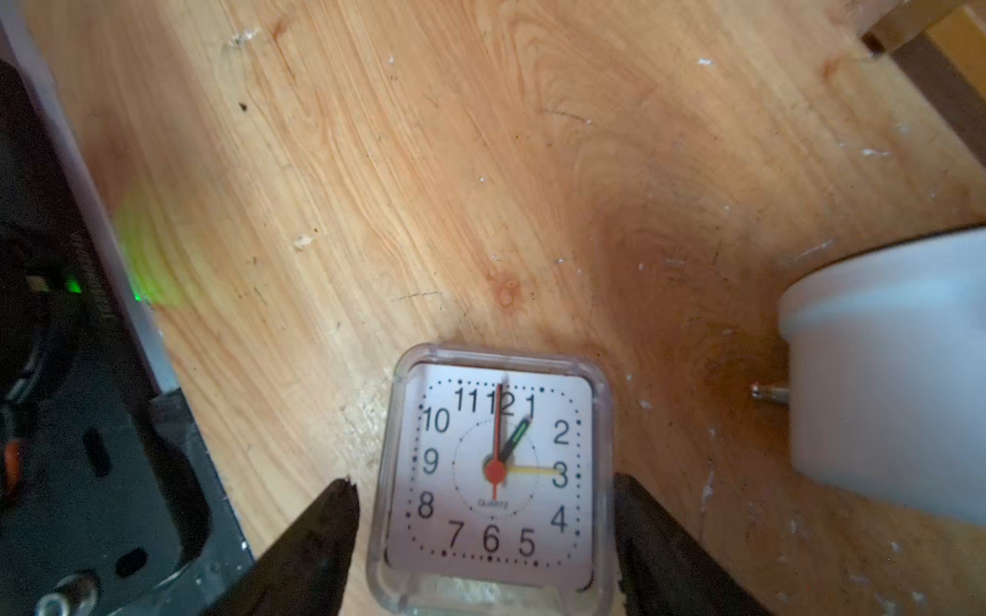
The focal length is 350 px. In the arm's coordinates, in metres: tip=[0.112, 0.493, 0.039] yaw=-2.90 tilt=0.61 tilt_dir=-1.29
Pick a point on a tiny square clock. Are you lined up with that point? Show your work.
Tiny square clock: pixel (493, 469)
Spot straight below the gripper: (484, 495)
Gap right in the image ≈ 0.002 m
Gap up in the image ≈ 0.006 m
Image right, in the arm's axes = (cos(yaw), sin(yaw)) = (cos(-2.90), sin(-2.90)) = (-0.971, -0.239)
Image up, in the arm's axes = (-sin(yaw), cos(yaw)) = (0.239, -0.971)
Move = gap right × image right + gap up × image up = 0.002 × (-0.971, -0.239) + 0.006 × (0.239, -0.971) = (-0.001, -0.006) m
New position = tip + move = (0.112, 0.493) + (-0.001, -0.006) = (0.111, 0.487) m
Length of the move = √((-0.001)² + (-0.006)²) = 0.006 m
Lined up (within 0.02 m)? 0.006 < 0.02, so yes
